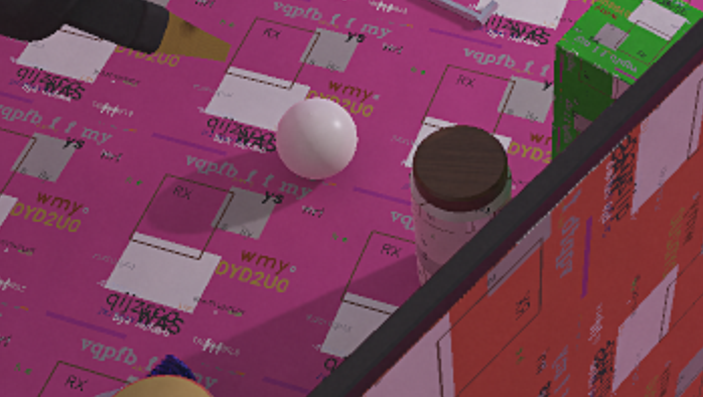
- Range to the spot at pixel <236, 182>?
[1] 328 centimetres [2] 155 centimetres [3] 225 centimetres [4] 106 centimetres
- 4
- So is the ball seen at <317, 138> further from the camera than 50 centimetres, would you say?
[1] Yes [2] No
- 1
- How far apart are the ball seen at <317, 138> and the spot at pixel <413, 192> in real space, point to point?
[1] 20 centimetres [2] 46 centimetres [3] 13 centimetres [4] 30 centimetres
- 3
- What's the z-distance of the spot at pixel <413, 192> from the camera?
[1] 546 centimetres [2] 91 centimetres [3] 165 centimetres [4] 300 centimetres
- 2
